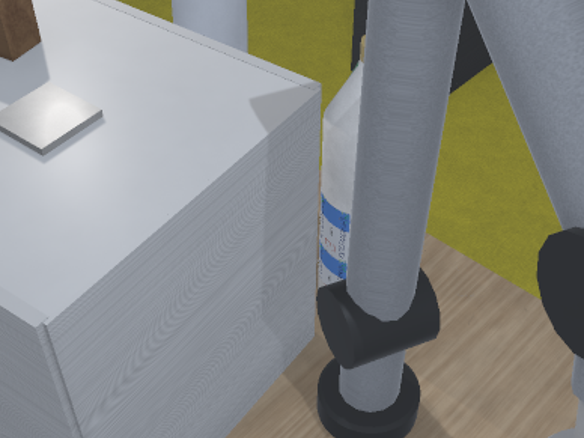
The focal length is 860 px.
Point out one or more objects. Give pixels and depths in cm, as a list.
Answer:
- tile [45, 118]: 63.9 cm

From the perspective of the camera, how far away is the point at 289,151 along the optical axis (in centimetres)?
67.5

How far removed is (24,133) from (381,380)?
1.174 ft

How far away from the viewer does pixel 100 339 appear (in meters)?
0.56

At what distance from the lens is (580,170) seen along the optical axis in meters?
0.43

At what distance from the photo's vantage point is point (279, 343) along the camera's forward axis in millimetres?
816

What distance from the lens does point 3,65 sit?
2.297 ft

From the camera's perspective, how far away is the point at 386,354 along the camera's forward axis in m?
0.71

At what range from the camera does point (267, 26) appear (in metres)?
2.49

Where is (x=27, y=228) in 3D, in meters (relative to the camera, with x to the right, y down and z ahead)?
(-0.172, 0.006, 0.565)

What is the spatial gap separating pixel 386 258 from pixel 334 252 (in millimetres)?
203

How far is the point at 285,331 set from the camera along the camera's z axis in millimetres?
816

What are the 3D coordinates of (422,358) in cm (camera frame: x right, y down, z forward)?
(13.1, 14.1, 86.6)
